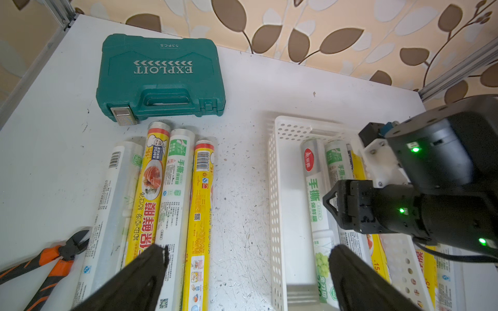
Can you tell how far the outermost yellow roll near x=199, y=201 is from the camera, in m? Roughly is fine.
0.30 metres

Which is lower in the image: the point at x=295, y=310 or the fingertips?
the point at x=295, y=310

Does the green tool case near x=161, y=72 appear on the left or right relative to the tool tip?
left

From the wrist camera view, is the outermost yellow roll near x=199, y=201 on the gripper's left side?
yes

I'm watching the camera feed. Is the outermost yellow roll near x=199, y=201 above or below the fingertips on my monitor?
above

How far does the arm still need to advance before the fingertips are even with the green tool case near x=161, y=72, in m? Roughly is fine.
0.34 metres

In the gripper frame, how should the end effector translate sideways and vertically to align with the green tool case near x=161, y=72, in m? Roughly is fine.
0.19 metres to the left / 0.07 metres up

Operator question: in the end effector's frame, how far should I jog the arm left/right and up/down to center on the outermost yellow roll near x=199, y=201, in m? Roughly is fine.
0.09 metres to the left / 0.12 metres down

